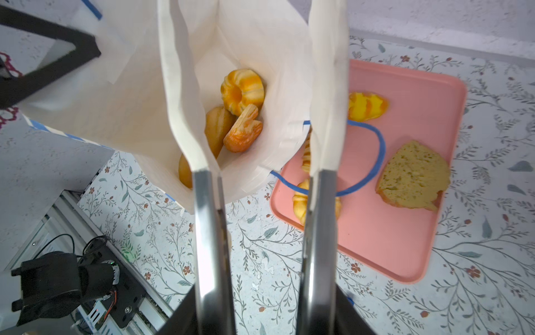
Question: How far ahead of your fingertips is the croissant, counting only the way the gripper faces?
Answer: Measured along the approach axis, the fingertips are short of the croissant by 30.8 cm.

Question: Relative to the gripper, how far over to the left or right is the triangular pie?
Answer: The off-center distance of the triangular pie from the gripper centerline is 3.6 cm to the left.

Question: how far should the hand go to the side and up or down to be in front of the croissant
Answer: To center the croissant on the tool axis, the gripper moves 20.0 cm to the right and 1.7 cm up.

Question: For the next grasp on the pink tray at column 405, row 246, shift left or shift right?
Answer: To bring the tool in line with the pink tray, nudge it right.

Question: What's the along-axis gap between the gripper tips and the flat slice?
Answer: The gripper's remaining advance to be level with the flat slice is 20.9 cm.

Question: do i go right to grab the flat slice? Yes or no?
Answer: yes

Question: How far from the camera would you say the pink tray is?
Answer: Seen from the camera, the pink tray lies at a depth of 30.6 cm.

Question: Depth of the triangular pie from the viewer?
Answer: Measured from the camera, the triangular pie is 32.4 cm away.

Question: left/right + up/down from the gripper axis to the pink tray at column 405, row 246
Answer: To center the pink tray at column 405, row 246 on the tool axis, the gripper moves 23.2 cm to the right and 16.4 cm down.

